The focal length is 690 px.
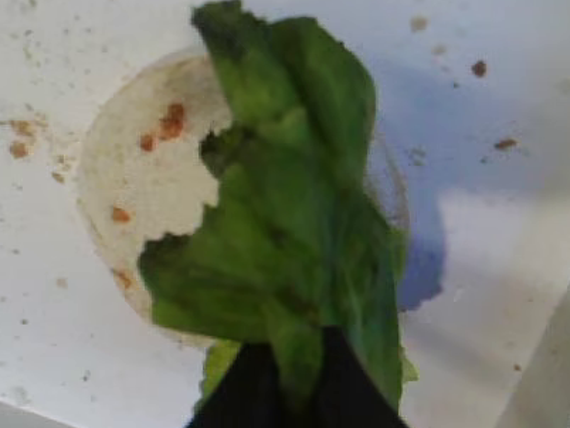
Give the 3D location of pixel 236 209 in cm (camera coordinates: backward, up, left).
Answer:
(-9.7, 0.1, 0.7)

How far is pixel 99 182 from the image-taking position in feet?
0.64

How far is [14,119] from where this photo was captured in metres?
0.20

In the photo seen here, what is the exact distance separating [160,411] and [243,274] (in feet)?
0.48

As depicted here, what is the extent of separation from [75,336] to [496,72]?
15.1cm

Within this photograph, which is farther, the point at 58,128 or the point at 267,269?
the point at 58,128

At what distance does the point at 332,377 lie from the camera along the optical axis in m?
0.10

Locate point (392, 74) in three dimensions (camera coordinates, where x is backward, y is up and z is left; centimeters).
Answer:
(-18.1, 3.7, -2.8)

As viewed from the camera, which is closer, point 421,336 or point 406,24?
point 406,24

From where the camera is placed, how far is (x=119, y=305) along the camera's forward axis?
0.716 feet

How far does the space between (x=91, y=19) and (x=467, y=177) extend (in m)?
0.11

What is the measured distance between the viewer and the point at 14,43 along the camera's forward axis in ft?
0.63

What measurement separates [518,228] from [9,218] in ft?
0.49

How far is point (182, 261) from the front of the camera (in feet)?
0.32

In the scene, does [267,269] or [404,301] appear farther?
[404,301]

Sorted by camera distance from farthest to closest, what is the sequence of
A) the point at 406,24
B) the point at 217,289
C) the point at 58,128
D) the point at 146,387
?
1. the point at 146,387
2. the point at 58,128
3. the point at 406,24
4. the point at 217,289

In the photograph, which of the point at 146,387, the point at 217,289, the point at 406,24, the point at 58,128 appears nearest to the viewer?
the point at 217,289

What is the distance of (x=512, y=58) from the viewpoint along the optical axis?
0.575 ft

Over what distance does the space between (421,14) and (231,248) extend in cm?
10.4

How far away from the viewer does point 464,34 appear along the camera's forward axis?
175 millimetres

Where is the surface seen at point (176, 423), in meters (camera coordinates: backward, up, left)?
(-0.231, -0.068, 0.035)

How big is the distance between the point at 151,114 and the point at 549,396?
13.5cm

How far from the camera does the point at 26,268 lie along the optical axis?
0.714ft
